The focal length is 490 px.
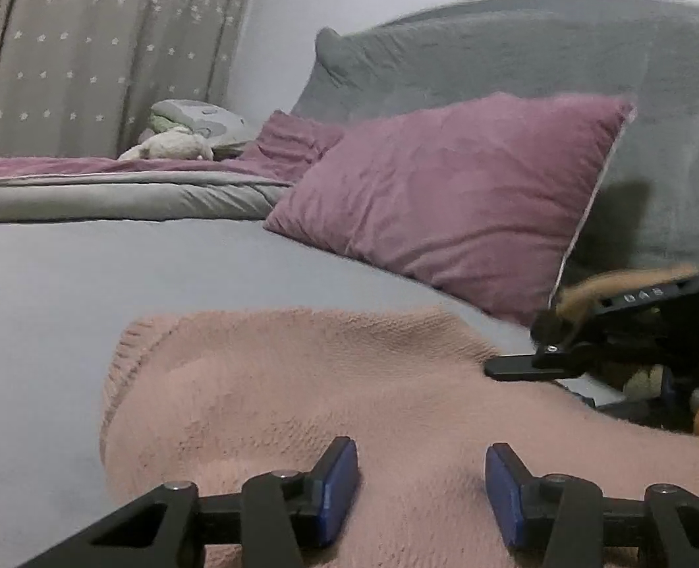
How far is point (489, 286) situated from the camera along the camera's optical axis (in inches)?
24.47

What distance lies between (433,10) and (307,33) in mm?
845

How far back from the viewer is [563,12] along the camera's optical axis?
89.8 centimetres

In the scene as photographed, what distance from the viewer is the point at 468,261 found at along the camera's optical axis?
0.638 meters

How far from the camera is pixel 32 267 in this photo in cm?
54.7

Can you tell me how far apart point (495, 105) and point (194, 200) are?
2.078 ft

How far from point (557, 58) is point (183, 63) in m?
2.049

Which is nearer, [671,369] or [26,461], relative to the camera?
[26,461]

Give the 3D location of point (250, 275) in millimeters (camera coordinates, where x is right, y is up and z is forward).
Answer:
(-133, 12, 647)

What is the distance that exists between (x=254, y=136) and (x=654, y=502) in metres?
1.997

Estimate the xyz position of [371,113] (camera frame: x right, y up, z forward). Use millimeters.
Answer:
(52, 486, 1334)

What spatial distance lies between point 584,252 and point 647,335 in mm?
582

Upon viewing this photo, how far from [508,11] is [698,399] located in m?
1.117

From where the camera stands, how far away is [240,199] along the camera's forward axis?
107.4 cm

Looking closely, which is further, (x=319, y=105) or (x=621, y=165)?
(x=319, y=105)

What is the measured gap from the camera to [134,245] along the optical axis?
72.2 centimetres

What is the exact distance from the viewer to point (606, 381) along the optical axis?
1.450ft

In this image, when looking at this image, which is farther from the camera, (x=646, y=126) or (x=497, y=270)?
(x=646, y=126)

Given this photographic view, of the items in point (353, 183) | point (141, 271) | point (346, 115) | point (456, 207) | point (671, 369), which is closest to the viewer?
point (671, 369)

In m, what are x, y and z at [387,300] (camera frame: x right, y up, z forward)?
(0.048, -0.021, 0.622)

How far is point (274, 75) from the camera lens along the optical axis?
6.972 feet

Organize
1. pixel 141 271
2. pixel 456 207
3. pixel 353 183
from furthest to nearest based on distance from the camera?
pixel 353 183
pixel 456 207
pixel 141 271

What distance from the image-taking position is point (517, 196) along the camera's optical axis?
622 millimetres
